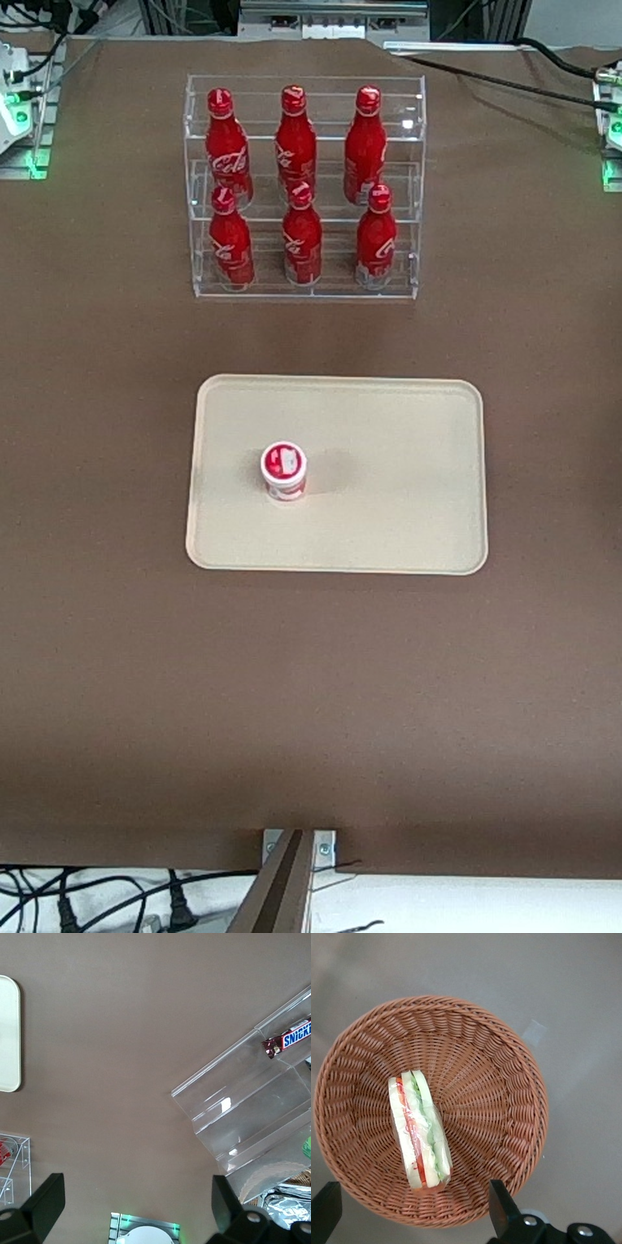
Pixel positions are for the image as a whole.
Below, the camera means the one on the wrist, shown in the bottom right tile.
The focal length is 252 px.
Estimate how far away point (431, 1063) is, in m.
0.34
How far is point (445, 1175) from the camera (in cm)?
24.8
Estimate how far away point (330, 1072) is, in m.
0.32
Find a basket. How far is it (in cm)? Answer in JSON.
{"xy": [352, 1062], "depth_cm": 33.5}
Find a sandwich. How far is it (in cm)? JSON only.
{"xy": [419, 1134], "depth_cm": 27.2}
